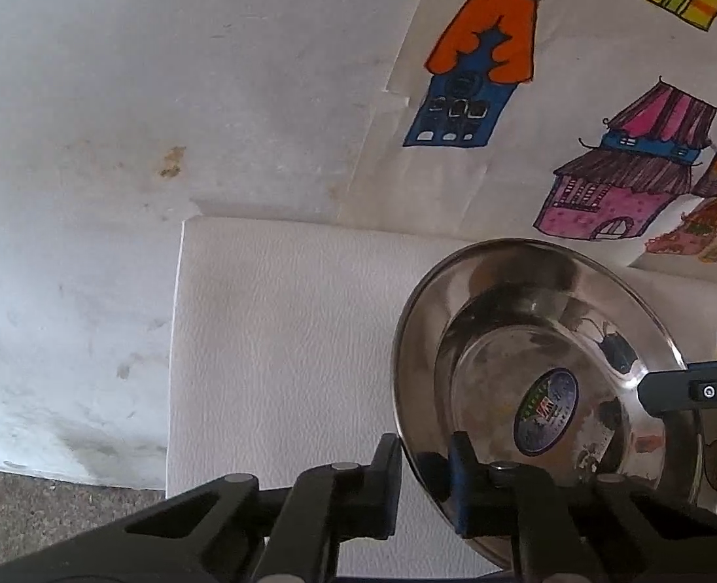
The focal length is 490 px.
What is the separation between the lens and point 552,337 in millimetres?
207

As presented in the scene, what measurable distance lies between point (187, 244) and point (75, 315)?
0.143 meters

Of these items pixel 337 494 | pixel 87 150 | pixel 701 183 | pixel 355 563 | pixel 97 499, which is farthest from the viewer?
pixel 97 499

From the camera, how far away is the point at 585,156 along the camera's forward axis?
20.6 cm

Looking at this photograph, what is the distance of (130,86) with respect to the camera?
168 mm

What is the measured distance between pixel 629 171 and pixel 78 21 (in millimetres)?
253

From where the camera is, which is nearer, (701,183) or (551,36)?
(551,36)

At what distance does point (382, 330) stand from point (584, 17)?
0.153 m

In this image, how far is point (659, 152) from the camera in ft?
0.653

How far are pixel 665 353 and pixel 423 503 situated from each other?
0.136 m

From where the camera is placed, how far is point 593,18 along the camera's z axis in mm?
148

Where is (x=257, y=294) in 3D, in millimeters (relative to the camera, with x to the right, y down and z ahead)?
(-43, 1, 206)

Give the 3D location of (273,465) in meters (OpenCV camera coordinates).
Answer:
(-0.032, 0.062, 0.168)

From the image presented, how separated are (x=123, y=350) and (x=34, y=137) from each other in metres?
0.191

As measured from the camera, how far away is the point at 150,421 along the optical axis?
1.464 feet

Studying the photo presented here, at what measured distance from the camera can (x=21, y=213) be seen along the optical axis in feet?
0.697

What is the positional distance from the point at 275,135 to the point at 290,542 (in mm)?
166

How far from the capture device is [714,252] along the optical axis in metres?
0.260

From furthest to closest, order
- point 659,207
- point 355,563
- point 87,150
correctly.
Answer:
point 659,207 > point 87,150 > point 355,563

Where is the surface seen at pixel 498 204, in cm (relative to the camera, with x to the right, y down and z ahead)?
(6.8, -4.4, 23.3)

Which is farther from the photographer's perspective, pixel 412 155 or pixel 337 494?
pixel 412 155

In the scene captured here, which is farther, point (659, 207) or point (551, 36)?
point (659, 207)

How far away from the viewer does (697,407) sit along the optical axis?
17.3cm
